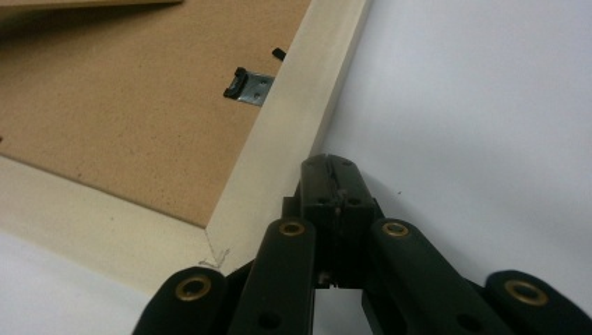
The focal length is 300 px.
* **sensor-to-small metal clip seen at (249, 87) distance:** 0.142 m.
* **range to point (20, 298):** 0.117 m.
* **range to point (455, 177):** 0.113 m.
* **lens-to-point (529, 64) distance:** 0.130 m.
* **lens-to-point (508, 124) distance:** 0.120 m.
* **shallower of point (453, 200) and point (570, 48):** Point (453, 200).
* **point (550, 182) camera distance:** 0.109 m.
